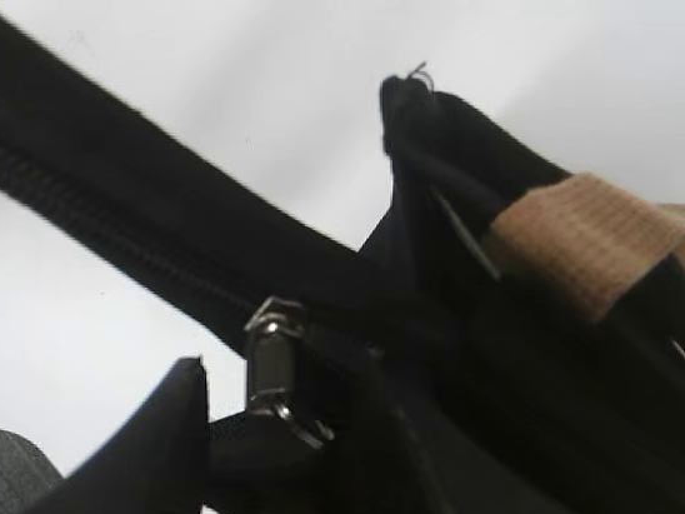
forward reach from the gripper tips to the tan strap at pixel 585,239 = 0.7 inches
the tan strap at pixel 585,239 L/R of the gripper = right
